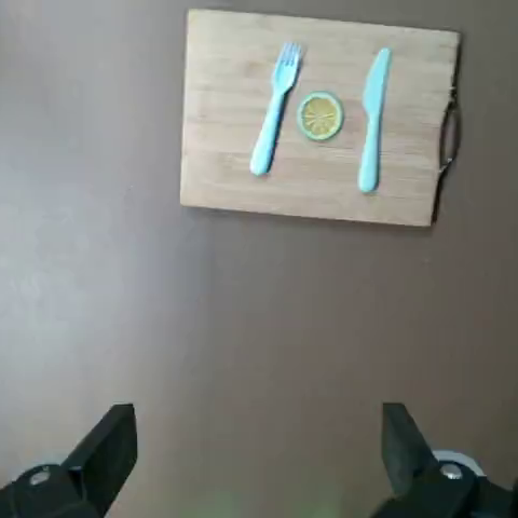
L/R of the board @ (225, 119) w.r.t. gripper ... Left.
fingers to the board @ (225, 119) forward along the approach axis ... 38.9 centimetres.
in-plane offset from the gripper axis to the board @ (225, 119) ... Left: 6.8 centimetres / up: 18.8 centimetres.
